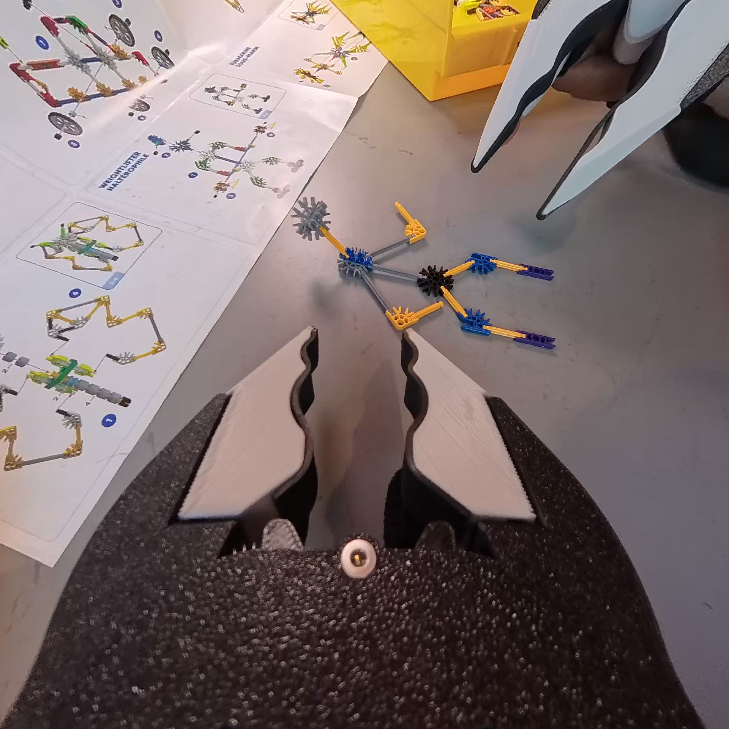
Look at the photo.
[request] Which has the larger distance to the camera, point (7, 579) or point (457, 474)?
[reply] point (7, 579)
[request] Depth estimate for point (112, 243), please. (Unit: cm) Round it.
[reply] 20
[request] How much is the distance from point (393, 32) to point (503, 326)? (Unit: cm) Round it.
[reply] 30
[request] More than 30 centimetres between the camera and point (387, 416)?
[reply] no
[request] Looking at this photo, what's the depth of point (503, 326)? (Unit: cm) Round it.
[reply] 19
